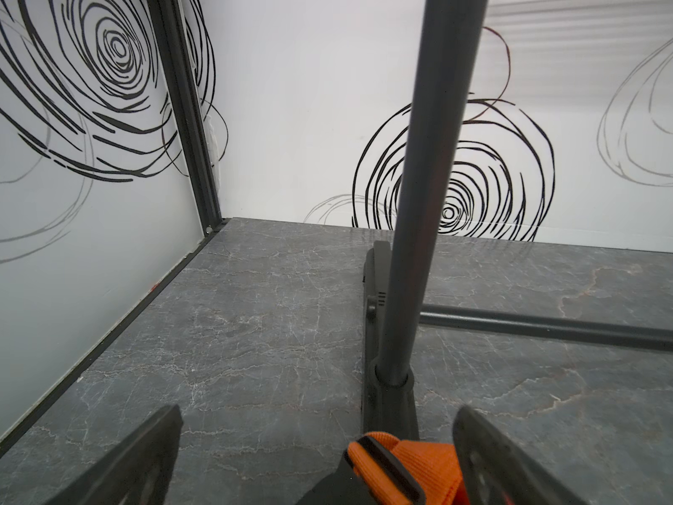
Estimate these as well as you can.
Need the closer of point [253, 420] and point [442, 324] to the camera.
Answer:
Point [253, 420].
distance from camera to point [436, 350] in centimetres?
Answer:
About 28.1 centimetres.
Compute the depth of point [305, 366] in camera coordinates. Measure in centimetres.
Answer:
About 25.8 centimetres.
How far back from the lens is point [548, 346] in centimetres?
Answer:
About 29.1 centimetres.
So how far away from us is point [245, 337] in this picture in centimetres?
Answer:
About 28.3 centimetres.
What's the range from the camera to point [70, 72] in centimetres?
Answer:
About 27.9 centimetres.
